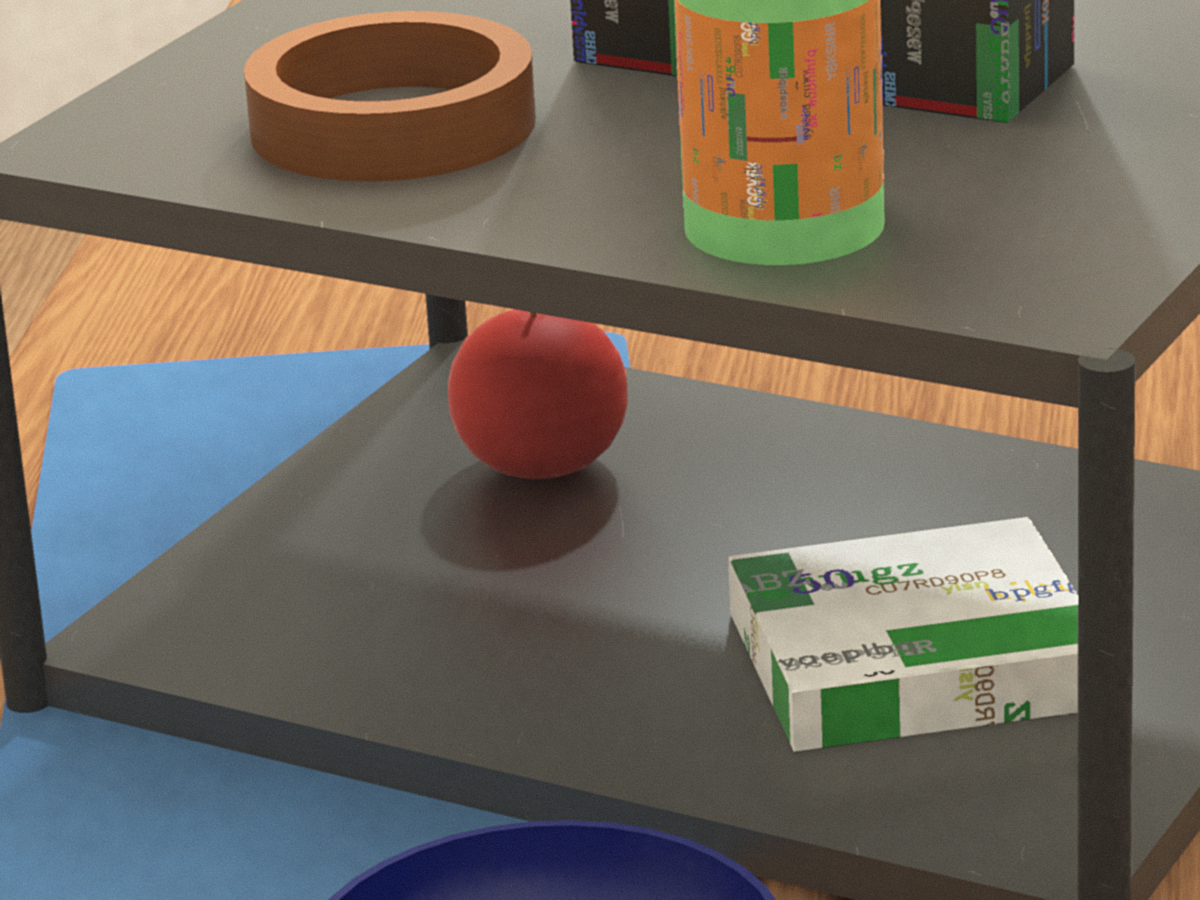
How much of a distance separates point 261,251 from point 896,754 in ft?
0.887

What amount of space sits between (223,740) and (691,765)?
17.3 cm

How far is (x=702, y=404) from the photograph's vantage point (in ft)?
5.272

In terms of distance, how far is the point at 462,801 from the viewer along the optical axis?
1371 millimetres

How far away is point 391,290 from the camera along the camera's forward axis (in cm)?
177.4

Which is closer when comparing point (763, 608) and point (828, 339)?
point (828, 339)

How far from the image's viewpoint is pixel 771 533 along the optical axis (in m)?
1.503

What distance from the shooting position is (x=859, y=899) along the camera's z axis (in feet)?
4.283

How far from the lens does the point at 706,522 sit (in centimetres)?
151.4

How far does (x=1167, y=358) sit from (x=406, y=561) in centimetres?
36.0

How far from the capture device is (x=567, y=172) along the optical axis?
1.329m

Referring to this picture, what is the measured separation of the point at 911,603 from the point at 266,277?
0.489 metres

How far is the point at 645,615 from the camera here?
145.1 centimetres

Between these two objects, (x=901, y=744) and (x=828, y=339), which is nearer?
(x=828, y=339)

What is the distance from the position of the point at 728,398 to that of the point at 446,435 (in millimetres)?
114

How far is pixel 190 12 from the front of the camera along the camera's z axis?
3769 mm

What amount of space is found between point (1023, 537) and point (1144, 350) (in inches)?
9.47

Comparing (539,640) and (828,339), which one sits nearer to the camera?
(828,339)

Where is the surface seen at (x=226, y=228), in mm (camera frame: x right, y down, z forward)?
(-122, -72, 1317)

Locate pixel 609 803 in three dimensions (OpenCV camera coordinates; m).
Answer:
(0.003, 0.117, 1.340)

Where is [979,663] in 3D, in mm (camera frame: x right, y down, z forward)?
(127, 72, 1357)
